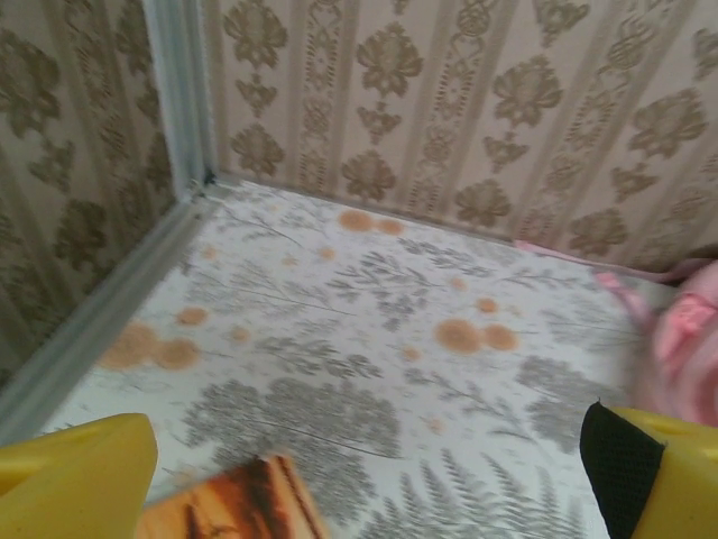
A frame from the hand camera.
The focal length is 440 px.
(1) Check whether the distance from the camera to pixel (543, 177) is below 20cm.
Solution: No
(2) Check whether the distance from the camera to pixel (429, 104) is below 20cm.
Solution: No
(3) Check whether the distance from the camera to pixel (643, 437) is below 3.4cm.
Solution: No
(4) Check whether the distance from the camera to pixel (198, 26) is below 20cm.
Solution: No
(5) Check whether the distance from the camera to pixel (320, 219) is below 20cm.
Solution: No
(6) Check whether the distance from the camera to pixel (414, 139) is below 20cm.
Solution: No
